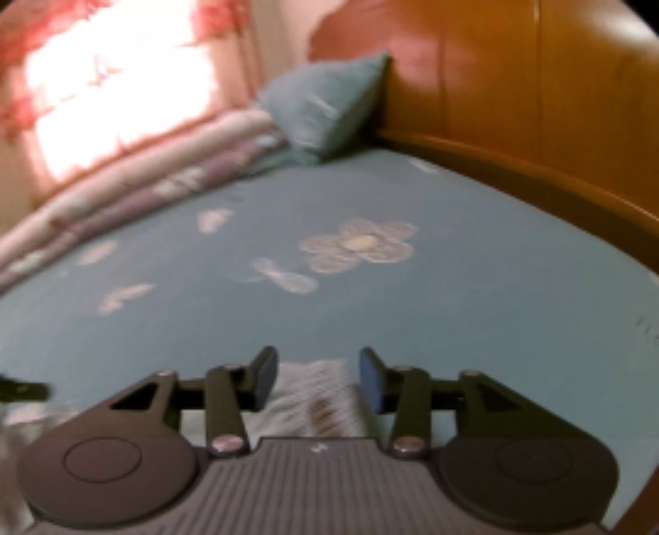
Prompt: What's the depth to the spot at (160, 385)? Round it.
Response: about 3 inches

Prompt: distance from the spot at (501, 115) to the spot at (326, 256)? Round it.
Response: about 15 inches

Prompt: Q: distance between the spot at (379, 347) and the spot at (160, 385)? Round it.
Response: about 8 inches

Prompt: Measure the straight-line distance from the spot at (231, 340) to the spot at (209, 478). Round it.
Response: about 10 inches

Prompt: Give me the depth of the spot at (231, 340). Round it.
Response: about 12 inches

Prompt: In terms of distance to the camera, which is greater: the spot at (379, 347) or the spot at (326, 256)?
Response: the spot at (326, 256)

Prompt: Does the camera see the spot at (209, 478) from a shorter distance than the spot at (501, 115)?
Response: yes

